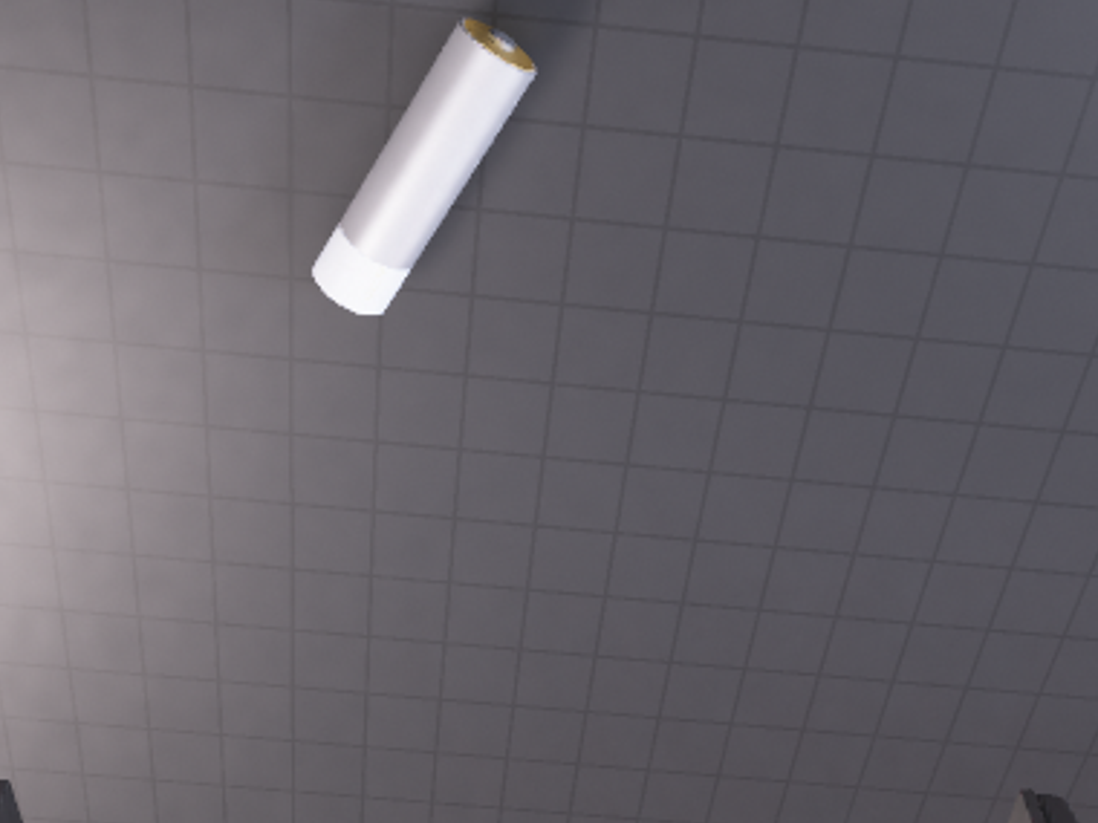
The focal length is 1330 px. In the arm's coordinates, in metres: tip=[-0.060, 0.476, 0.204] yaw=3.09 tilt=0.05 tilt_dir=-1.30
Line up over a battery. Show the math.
Battery: pixel (423, 166)
Spot straight below the gripper: (533, 298)
Error right in the picture ≈ -0.018 m
Error up in the picture ≈ 0.030 m
Picture right, in the arm's axes = (cos(yaw), sin(yaw)) = (cos(3.09), sin(3.09)) = (-0.999, 0.052)
Picture up, in the arm's axes = (-sin(yaw), cos(yaw)) = (-0.052, -0.999)
Move = error right * picture right + error up * picture up = -0.018 * (-0.999, 0.052) + 0.030 * (-0.052, -0.999) = (0.016, -0.031) m
Target = tip + move = (-0.060, 0.476) + (0.016, -0.031) = (-0.044, 0.445) m
Distance to move = sqrt(0.016^2 + (-0.031)^2) = 0.035 m
Already lined up (within 0.02 m)? 0.035 >= 0.02, so no
